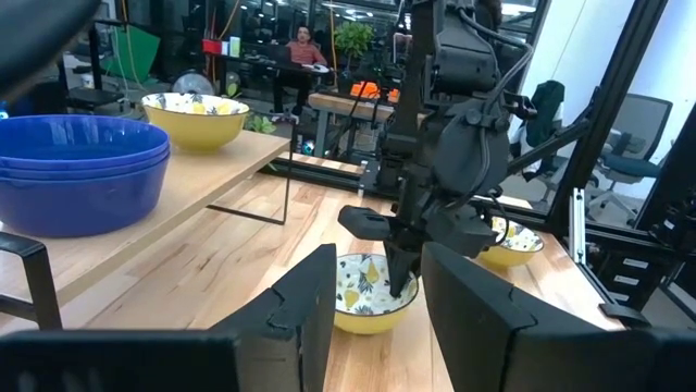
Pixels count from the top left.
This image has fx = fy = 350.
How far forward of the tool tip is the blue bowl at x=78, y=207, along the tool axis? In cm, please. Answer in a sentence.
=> Moving straight along its axis, the tool tip reaches the level of the blue bowl at x=78, y=207 after 11.5 centimetres.
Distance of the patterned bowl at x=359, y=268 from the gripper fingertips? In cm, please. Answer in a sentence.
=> From the fingertips, the distance to the patterned bowl at x=359, y=268 comes to 33.5 centimetres.
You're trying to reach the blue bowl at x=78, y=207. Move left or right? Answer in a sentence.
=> The side of the gripper that the blue bowl at x=78, y=207 is on is the left.
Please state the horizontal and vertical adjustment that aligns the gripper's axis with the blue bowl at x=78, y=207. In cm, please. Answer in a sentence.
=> The in-plane displacement from the gripper axis to the blue bowl at x=78, y=207 amounts to 18.7 centimetres to the left and 2.7 centimetres down.
